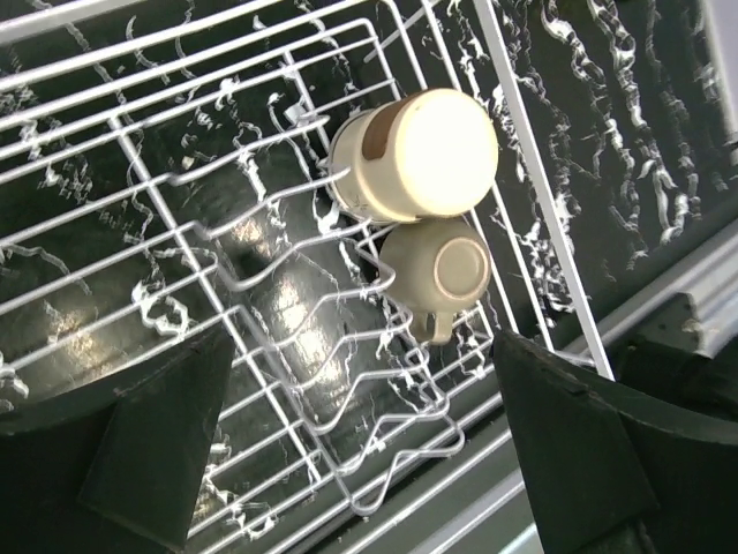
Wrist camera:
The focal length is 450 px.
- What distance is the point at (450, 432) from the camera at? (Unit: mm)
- about 382mm
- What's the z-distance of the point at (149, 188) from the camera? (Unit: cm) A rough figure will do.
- about 28cm
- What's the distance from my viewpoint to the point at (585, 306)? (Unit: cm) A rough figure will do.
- about 27cm
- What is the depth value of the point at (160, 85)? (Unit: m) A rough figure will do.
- about 0.28m
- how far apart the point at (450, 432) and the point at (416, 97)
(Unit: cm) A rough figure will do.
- about 27cm
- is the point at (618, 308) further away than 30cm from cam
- yes
